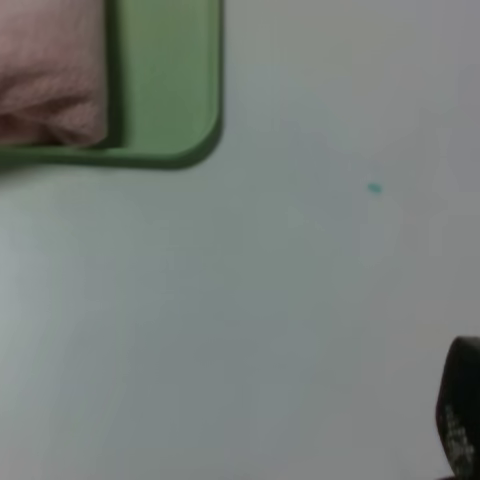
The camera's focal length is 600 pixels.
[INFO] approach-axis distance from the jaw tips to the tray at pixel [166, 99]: 28.6 cm.
